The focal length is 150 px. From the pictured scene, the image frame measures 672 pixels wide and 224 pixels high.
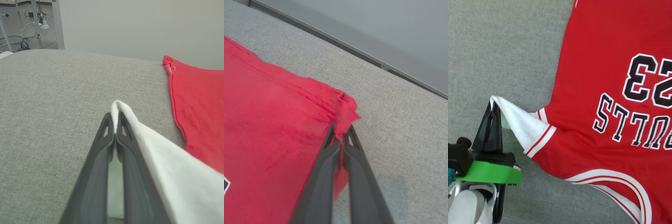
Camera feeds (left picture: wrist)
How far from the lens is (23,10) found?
7.055ft

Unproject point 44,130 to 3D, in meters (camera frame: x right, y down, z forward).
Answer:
(-0.083, 0.023, 0.184)

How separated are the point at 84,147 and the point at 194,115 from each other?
155 mm

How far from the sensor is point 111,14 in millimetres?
513

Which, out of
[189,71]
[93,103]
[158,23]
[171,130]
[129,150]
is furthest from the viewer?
[158,23]

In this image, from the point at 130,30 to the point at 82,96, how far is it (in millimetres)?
425

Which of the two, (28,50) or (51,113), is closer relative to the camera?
(51,113)

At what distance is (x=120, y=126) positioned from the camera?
0.283 ft

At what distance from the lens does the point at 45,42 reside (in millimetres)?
1362

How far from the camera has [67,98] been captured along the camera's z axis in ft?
0.740

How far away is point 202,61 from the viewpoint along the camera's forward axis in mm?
566

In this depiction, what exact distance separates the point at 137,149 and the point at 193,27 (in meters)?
0.580

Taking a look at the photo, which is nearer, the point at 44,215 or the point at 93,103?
the point at 44,215

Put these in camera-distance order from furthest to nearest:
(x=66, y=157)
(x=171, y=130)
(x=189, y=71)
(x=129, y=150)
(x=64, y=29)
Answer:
1. (x=64, y=29)
2. (x=189, y=71)
3. (x=171, y=130)
4. (x=66, y=157)
5. (x=129, y=150)

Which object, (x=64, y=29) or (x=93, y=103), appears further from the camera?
(x=64, y=29)

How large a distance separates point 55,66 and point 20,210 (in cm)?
25.2

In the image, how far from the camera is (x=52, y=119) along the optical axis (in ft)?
0.642

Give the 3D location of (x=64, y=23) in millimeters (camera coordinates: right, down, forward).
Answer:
(-184, -345, 570)

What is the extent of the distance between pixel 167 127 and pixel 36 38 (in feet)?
5.431

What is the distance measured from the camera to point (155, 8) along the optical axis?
478mm

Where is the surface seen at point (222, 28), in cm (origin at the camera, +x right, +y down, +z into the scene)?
(36.3, -27.4, 48.1)

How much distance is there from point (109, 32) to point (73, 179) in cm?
55.1

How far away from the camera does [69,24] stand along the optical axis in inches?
22.35
